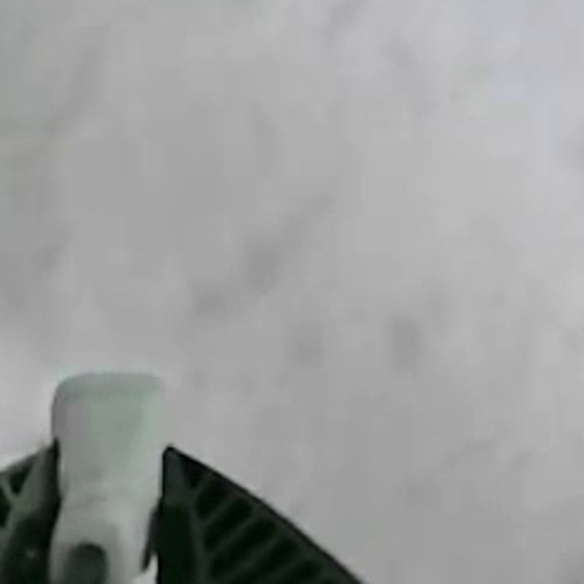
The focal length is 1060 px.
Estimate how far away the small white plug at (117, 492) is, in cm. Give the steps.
Physical size ≈ 1.2 cm
Endpoints: (60, 492), (158, 492)
Size in the image = 158 - 60 = 98 px
Distance = focal length * physical size / size in the image = 1060 * 1.2 / 98 = 13.0 cm
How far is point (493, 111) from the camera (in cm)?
18.3
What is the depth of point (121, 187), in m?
0.167
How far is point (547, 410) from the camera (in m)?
0.184
